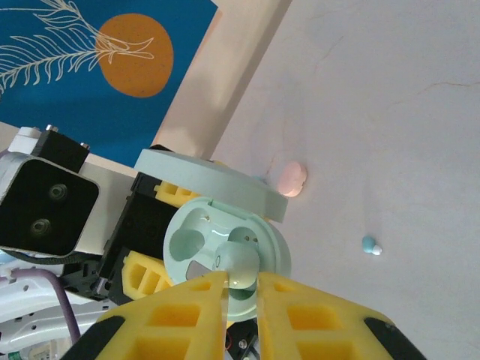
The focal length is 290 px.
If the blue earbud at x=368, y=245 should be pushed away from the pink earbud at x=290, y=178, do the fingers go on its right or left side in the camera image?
left
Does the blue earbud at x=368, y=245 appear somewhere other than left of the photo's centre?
yes
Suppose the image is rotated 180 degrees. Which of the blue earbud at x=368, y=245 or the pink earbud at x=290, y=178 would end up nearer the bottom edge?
the pink earbud
